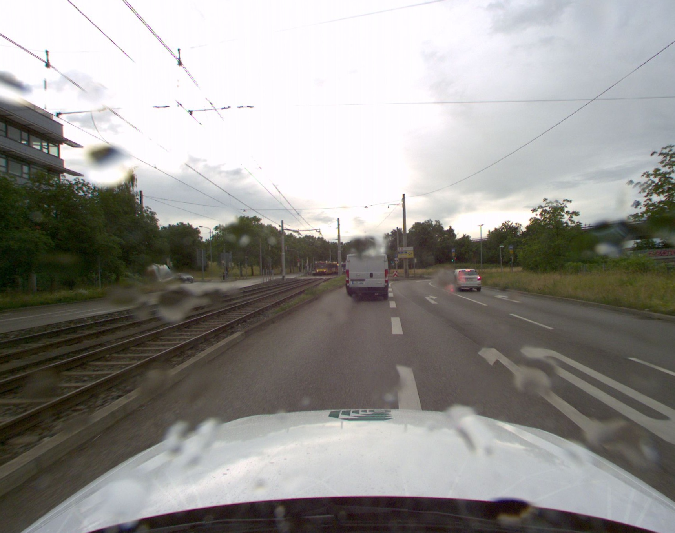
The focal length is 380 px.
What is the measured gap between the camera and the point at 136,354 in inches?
314

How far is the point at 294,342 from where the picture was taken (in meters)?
8.03

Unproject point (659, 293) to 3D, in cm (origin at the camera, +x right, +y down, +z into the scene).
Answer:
(1040, 86, 1179)

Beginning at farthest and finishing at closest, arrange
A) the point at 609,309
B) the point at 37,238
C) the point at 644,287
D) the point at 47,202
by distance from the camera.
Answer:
the point at 47,202
the point at 37,238
the point at 644,287
the point at 609,309

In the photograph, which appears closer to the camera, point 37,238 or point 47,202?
point 37,238

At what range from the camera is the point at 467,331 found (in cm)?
875

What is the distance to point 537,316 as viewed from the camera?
36.6 feet

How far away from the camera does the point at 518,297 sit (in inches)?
717

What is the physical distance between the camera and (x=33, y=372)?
6.09 metres

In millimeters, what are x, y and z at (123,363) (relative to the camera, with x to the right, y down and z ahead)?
(-3918, 1768, 7204)

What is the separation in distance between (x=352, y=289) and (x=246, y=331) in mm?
9113

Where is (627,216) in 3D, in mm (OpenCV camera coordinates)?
(12800, -2183, 16154)

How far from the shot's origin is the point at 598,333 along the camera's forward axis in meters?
8.22

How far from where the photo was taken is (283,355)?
6.90m

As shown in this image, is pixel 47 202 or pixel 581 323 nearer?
pixel 581 323

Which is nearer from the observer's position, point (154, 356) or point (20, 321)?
point (154, 356)

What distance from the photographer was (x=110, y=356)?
7.78 meters

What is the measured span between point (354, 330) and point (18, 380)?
6.19 m

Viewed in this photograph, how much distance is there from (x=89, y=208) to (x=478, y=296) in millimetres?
31688

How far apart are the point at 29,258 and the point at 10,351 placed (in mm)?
19372

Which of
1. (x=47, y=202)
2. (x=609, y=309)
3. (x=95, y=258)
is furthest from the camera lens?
(x=95, y=258)

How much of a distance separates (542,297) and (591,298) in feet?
12.6

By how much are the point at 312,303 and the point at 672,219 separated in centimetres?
1500
